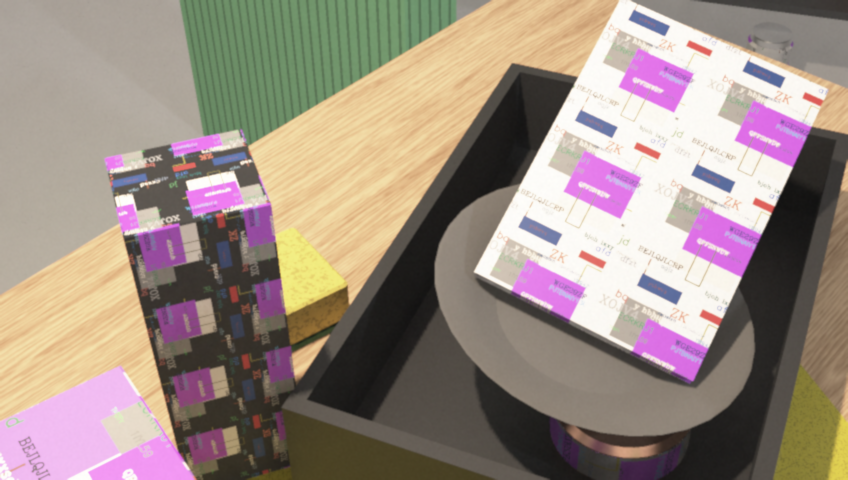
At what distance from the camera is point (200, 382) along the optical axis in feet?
2.01

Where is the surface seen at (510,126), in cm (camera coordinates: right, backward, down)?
(6.9, -88.8, -9.0)

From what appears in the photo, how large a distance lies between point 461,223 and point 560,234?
0.208 ft

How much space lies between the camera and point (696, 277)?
67.8 cm

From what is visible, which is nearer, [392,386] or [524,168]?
[392,386]

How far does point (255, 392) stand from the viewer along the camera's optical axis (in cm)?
63.2

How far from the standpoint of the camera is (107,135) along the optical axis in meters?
2.21

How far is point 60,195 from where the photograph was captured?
207.3 centimetres

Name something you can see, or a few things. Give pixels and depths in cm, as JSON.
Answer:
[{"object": "box", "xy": [210, 299], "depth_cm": 57.6}]

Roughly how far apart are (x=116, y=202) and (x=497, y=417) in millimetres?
283

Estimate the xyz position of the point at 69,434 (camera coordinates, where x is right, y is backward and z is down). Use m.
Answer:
(-0.110, -0.349, 0.061)

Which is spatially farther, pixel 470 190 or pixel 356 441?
pixel 470 190

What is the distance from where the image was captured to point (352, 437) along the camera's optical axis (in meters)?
0.61

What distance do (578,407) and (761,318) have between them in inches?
7.88

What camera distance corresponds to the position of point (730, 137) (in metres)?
0.70

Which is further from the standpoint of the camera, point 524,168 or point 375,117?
point 375,117

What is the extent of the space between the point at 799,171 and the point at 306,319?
38.0 cm

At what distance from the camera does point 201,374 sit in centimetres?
60.8
